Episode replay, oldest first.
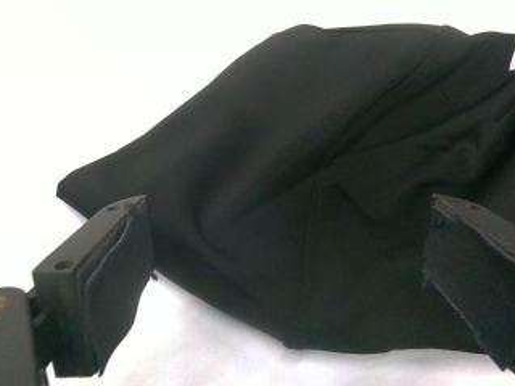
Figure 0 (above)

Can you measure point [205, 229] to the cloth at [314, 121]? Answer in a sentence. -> The distance separating point [205, 229] and the cloth at [314, 121] is roughly 8.2 centimeters.
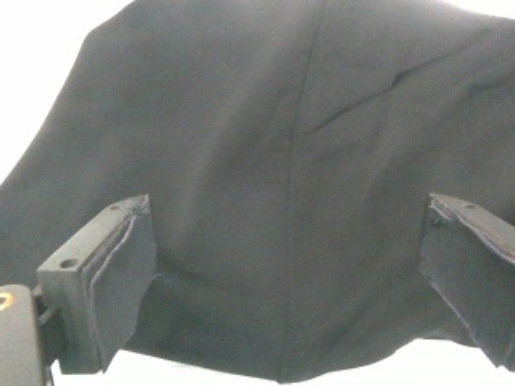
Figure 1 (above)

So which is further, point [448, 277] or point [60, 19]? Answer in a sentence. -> In terms of distance to the camera, between point [448, 277] and point [60, 19] the larger belongs to point [60, 19].
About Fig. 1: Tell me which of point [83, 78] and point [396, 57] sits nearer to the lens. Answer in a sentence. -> Measured from the camera, the closer of point [83, 78] and point [396, 57] is point [83, 78].
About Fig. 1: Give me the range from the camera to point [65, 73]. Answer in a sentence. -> From where the picture was taken, point [65, 73] is about 16.9 centimeters away.
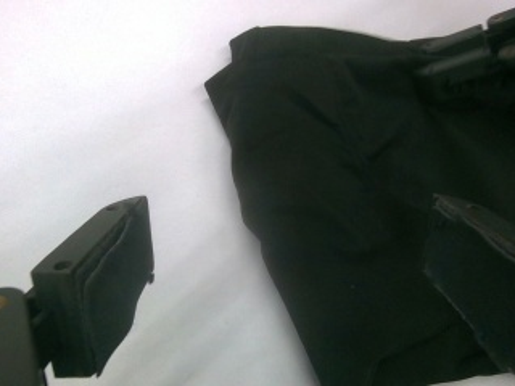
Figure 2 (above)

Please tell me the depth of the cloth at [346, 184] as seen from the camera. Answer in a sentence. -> From the lens, the cloth at [346, 184] is about 19.3 centimeters away.
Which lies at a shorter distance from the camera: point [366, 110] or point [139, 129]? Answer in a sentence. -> Looking at point [366, 110] and point [139, 129], what sits nearer the lens is point [139, 129].
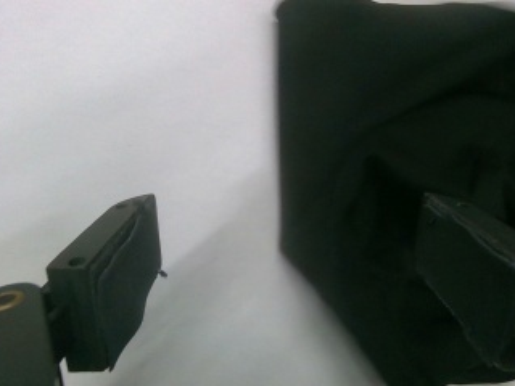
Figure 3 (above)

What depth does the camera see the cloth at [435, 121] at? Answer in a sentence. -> From the look of it, the cloth at [435, 121] is 19.7 centimeters from the camera.
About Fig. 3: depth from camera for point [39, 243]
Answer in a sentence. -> Measured from the camera, point [39, 243] is 12.6 centimeters away.
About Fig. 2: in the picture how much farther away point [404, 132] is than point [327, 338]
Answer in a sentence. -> Compared with point [327, 338], point [404, 132] is farther from the lens by 7.4 centimeters.
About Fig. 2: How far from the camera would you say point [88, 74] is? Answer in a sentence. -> In camera coordinates, point [88, 74] has a depth of 20.5 centimeters.
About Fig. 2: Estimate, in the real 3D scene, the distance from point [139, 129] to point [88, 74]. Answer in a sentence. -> The distance separating point [139, 129] and point [88, 74] is roughly 5.2 centimeters.
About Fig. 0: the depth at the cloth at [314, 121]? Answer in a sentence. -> The depth of the cloth at [314, 121] is 18.5 centimeters.
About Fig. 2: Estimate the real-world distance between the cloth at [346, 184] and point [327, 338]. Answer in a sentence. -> The real-world distance between the cloth at [346, 184] and point [327, 338] is approximately 8.4 centimeters.
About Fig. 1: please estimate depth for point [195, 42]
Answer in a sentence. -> The camera sees point [195, 42] at a depth of 19.5 centimeters.
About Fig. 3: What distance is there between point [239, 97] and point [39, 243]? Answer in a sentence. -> The distance of point [239, 97] from point [39, 243] is about 11.2 centimeters.
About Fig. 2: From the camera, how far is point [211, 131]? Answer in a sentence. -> In camera coordinates, point [211, 131] has a depth of 19.6 centimeters.
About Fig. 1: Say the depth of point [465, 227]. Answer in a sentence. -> The distance from the camera to point [465, 227] comes out to 8.1 centimeters.
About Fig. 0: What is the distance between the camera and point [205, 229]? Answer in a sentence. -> In camera coordinates, point [205, 229] has a depth of 15.1 centimeters.
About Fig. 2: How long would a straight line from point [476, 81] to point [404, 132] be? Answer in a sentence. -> The direct distance between point [476, 81] and point [404, 132] works out to 5.4 centimeters.
